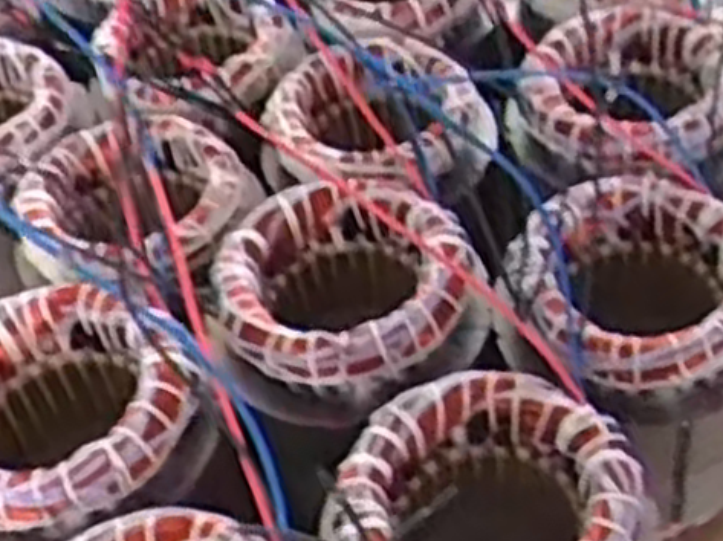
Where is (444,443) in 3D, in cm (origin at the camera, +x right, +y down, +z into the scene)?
(4.1, 8.5, 58.1)

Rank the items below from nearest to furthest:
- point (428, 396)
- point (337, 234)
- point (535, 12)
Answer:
point (428, 396), point (337, 234), point (535, 12)

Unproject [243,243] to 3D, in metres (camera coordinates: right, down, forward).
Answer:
(-0.064, -0.015, 0.656)

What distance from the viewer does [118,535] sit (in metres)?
0.531

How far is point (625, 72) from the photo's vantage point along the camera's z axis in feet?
2.554

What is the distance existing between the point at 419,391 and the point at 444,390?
1.2 centimetres

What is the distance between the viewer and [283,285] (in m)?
0.678

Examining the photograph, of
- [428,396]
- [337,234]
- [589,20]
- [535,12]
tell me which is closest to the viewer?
[428,396]

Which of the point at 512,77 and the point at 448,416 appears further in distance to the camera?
the point at 512,77

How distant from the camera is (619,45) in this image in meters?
0.768

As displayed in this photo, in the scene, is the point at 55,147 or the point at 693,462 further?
the point at 55,147

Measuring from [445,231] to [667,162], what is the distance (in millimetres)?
135

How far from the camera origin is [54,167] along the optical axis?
0.760 m

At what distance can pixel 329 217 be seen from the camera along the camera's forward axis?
2.210 ft

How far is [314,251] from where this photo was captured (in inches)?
27.68

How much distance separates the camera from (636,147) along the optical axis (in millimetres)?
669

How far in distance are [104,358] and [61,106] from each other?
0.729 ft

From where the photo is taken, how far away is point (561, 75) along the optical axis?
0.709 m

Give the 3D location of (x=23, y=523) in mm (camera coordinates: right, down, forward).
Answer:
(-156, 117, 566)

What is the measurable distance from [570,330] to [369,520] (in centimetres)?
13.6

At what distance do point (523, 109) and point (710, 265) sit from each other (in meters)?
0.160

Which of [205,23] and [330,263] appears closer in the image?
[330,263]

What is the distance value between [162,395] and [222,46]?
14.60 inches
